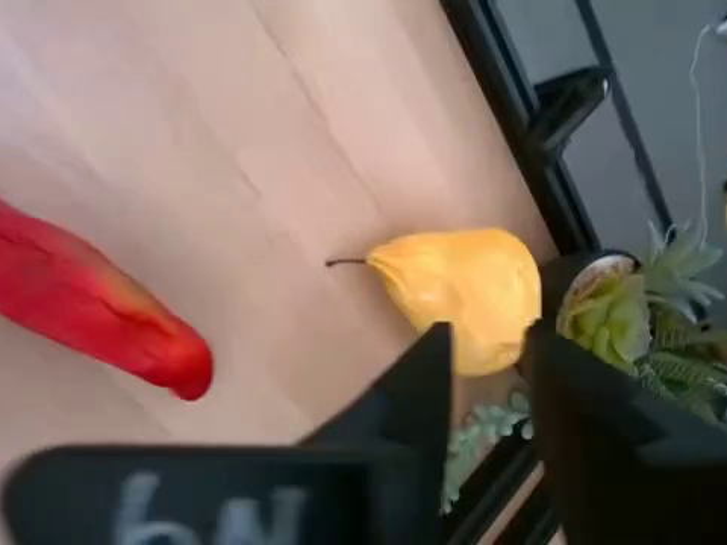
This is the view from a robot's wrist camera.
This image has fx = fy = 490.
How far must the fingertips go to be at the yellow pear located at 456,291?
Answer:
roughly 131 millimetres
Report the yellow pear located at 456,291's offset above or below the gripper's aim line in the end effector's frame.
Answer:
37 millimetres down
